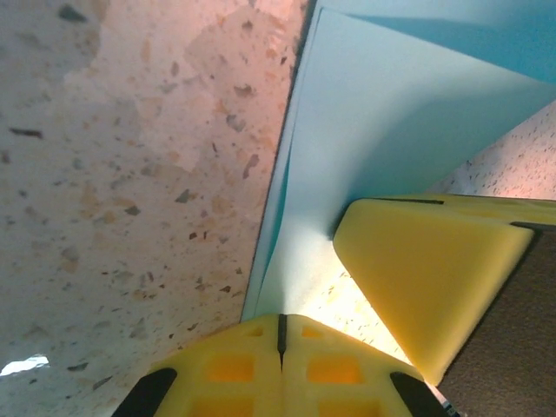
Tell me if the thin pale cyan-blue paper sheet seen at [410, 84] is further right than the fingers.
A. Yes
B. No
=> A
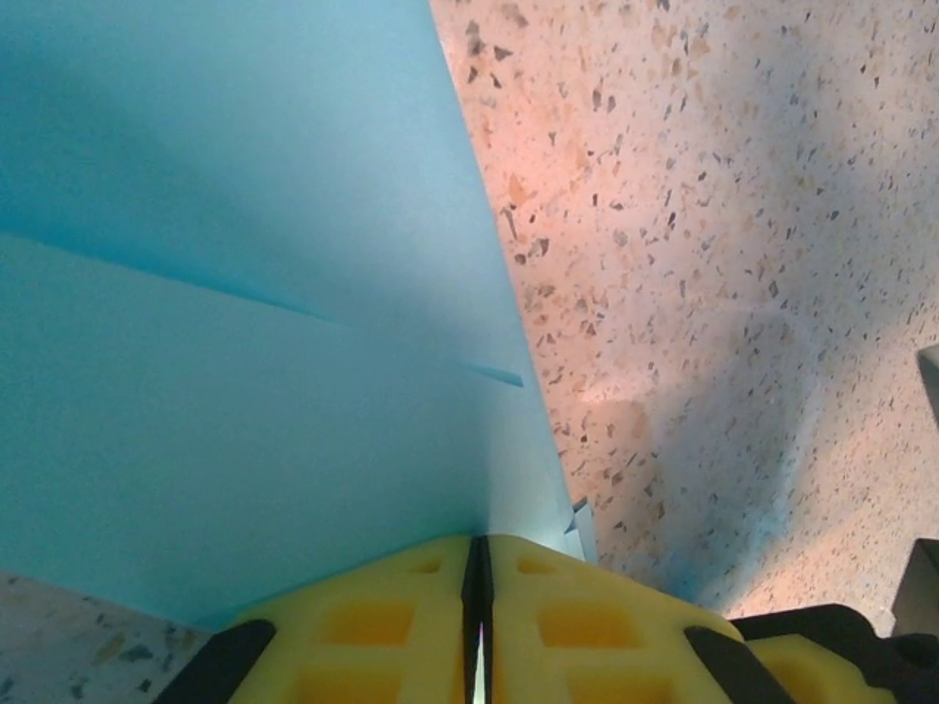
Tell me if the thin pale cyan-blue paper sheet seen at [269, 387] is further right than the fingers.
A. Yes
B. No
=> B
